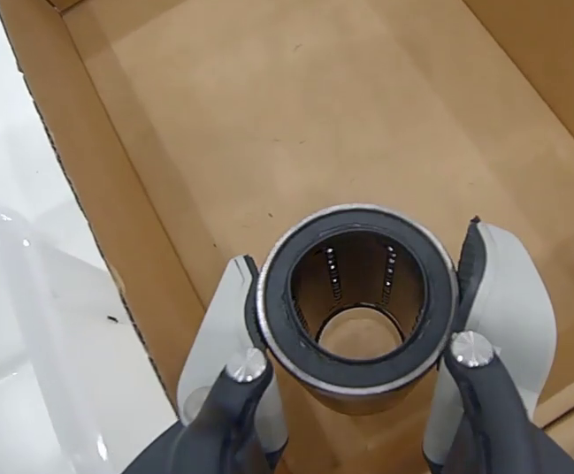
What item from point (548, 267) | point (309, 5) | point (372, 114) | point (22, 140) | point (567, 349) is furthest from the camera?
point (22, 140)

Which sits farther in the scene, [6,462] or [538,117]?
[6,462]

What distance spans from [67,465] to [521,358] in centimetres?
22.1

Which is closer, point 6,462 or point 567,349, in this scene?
point 567,349

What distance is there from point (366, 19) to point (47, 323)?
0.212 m

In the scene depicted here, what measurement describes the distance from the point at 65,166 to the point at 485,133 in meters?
0.185

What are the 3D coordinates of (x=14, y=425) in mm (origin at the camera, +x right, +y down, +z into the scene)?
(-136, 94, 229)

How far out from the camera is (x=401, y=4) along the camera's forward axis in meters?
0.234

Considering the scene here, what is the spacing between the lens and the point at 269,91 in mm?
239

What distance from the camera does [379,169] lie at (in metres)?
0.213

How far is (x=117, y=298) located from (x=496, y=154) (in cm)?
18.3

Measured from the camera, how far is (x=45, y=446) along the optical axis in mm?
222

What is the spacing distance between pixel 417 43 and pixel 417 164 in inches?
2.80

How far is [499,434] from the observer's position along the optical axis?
2.59 inches

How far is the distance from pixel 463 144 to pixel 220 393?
0.572 feet

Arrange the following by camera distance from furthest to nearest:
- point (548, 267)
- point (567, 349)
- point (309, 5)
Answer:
point (309, 5)
point (548, 267)
point (567, 349)

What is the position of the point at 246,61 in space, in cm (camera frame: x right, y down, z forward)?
(-2.3, -9.7, 24.7)

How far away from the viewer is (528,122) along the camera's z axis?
0.654 feet

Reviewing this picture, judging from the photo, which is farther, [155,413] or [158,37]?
[158,37]

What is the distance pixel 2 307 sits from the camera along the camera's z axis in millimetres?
189

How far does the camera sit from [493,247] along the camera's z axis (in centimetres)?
10.2

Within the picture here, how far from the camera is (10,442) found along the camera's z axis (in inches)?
8.94

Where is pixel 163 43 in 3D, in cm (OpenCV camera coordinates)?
(-7.1, -11.1, 26.3)
